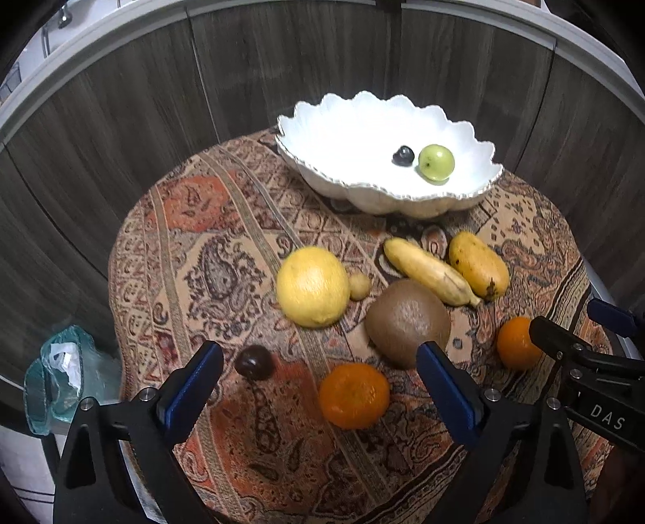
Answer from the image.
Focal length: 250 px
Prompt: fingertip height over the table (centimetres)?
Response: 5.7 centimeters

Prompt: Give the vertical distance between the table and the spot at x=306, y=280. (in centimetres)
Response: 4.7 centimeters

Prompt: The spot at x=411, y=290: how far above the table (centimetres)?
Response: 4.5 centimeters

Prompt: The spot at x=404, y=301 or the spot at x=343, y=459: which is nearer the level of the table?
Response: The spot at x=343, y=459

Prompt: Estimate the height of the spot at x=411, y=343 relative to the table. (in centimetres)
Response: 3.7 centimeters

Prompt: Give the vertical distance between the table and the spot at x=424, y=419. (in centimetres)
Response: 0.0 centimeters

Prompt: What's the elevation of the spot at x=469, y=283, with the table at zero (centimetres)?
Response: 1.9 centimeters

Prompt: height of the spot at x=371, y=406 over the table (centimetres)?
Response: 2.9 centimeters

